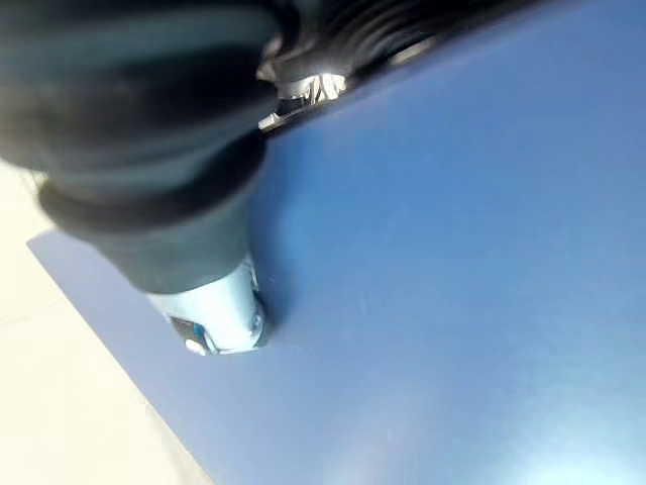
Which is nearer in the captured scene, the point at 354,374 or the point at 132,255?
the point at 132,255

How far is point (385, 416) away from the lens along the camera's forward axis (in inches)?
4.15

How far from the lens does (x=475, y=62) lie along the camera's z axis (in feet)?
0.178

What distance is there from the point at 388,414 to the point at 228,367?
0.247 feet

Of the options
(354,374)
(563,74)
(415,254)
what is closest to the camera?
(563,74)

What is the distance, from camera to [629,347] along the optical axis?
6.4 cm

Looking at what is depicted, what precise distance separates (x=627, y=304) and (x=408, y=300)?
0.142 ft

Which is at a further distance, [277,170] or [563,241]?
[277,170]

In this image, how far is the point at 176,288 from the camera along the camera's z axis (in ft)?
0.303

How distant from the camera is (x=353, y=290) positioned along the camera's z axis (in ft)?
0.287

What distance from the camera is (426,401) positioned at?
0.309 ft

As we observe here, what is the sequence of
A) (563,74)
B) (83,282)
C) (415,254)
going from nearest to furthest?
(563,74) → (415,254) → (83,282)

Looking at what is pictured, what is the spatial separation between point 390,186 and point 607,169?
0.038 m

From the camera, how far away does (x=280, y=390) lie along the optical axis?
0.427ft

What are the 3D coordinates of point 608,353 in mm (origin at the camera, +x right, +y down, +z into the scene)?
(66, 22, 67)

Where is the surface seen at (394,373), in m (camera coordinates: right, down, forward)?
(0.025, 0.037, 0.095)

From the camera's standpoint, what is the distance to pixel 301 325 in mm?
105

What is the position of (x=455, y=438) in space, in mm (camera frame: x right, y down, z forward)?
(45, 58, 96)

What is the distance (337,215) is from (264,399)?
0.339 ft

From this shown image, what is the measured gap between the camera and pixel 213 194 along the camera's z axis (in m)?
0.069

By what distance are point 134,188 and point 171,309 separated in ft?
0.169

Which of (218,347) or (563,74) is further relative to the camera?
(218,347)
